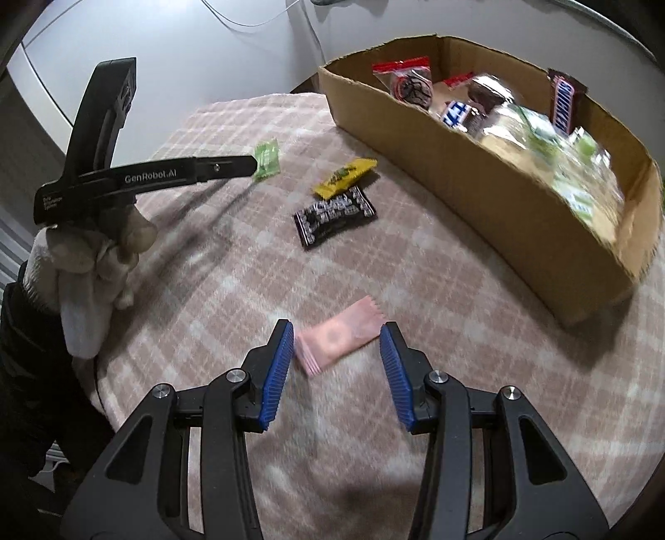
How long is the pink wrapper in actual size?
~2.0 inches

Estimate depth: the pink wrapper.
~5.0 inches

